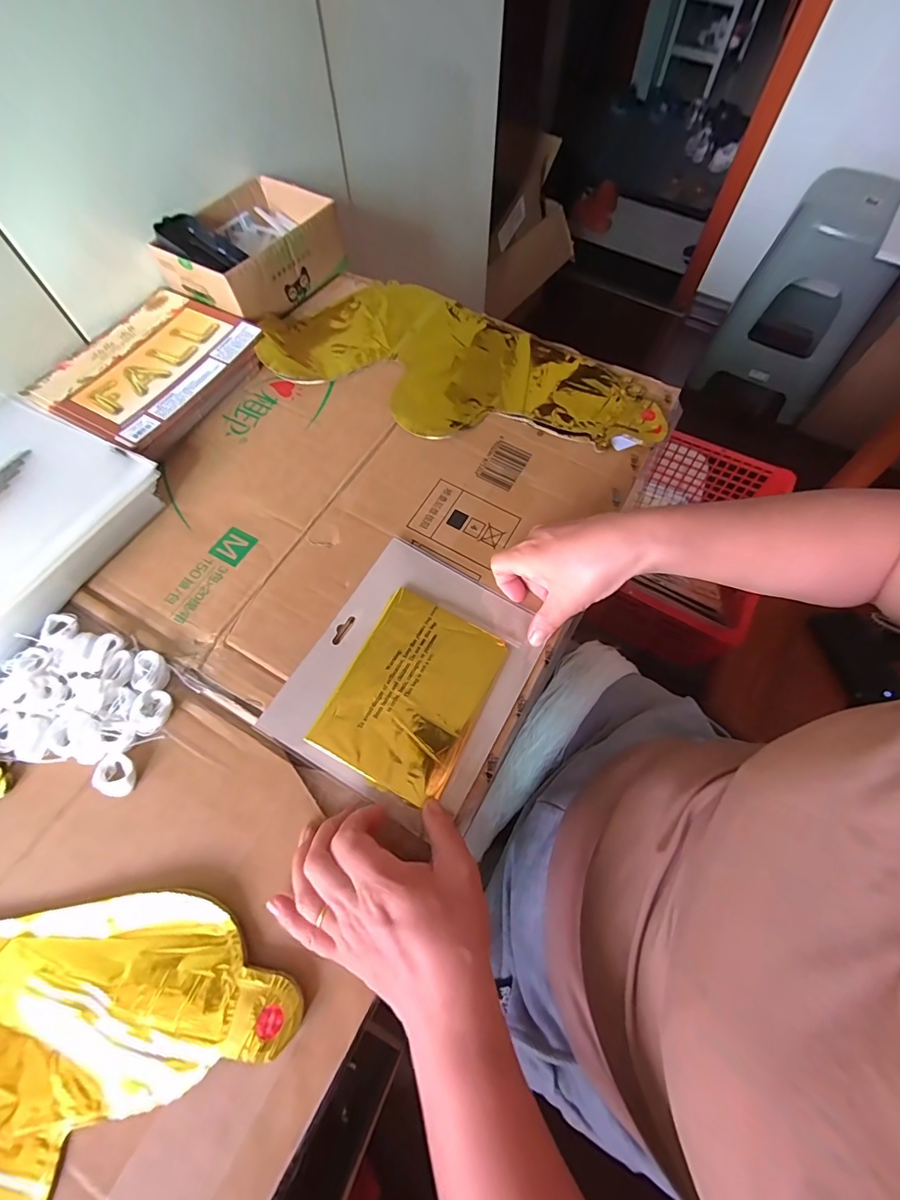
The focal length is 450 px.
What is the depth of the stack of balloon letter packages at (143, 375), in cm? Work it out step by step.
Edge pixels: (28, 399), (259, 329)
Actual span ~ 26.8 cm
Span in pixels = sqrt((259 - 28)**2 + (399 - 329)**2) = 241 px
Depth = focal length * actual span / span in pixels = 450 * 26.8 / 241 = 50.0 cm
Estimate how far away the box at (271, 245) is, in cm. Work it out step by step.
Edge pixels: (178, 291), (330, 198)
Actual span ~ 21.4 cm
Span in pixels = sqrt((330 - 178)**2 + (291 - 198)**2) = 178 px
Depth = focal length * actual span / span in pixels = 450 * 21.4 / 178 = 54.1 cm
